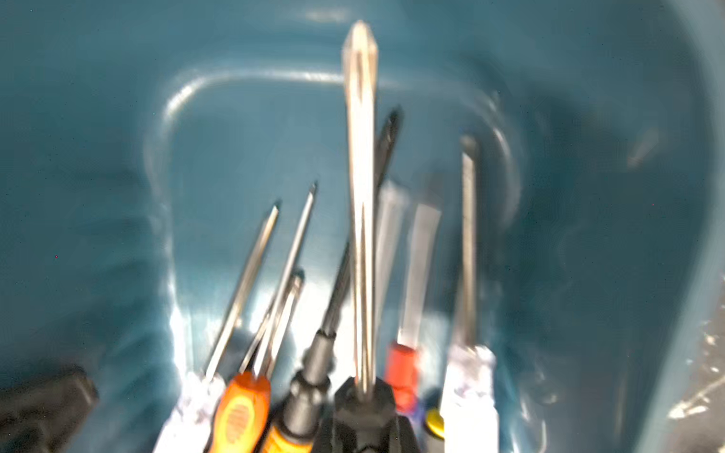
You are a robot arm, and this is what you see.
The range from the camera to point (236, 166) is 12.7 cm.
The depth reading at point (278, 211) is 13.0 cm.
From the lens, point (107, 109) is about 10.1 cm away.
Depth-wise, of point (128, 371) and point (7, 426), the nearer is point (7, 426).
